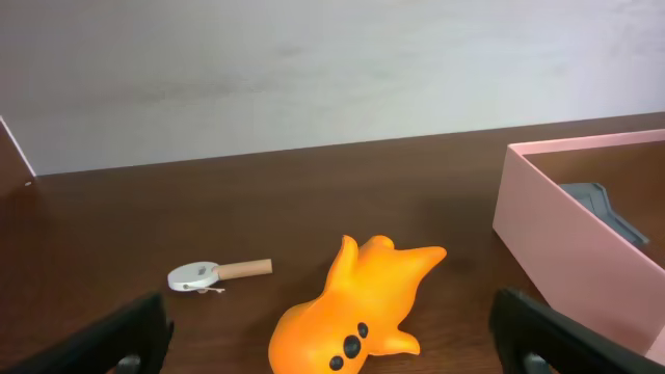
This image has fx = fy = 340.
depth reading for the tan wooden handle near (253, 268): 0.340m
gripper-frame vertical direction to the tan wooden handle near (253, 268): down
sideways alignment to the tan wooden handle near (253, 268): left: 0.081m
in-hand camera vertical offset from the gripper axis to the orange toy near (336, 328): down: 0.102m
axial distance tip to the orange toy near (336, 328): 0.082m
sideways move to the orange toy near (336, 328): right: 0.002m
